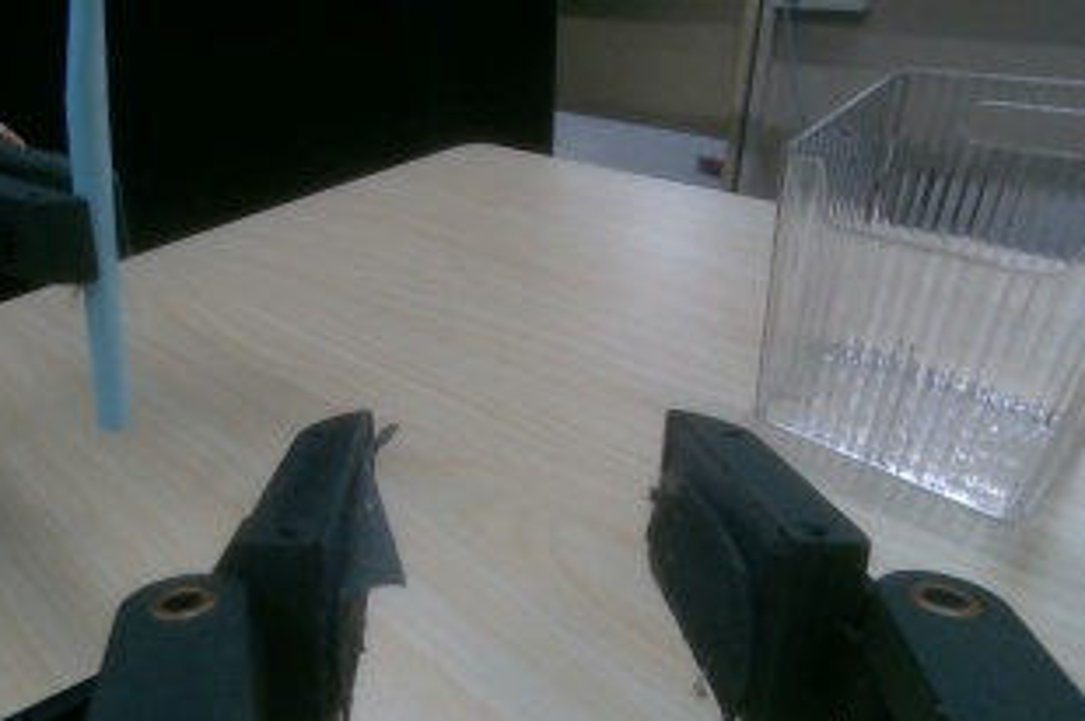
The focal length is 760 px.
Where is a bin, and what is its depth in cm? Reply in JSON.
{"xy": [978, 264], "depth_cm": 21.6}
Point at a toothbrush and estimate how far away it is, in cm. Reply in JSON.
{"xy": [106, 348], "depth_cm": 21.2}
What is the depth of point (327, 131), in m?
1.43
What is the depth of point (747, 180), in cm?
167.4
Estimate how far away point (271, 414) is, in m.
0.33
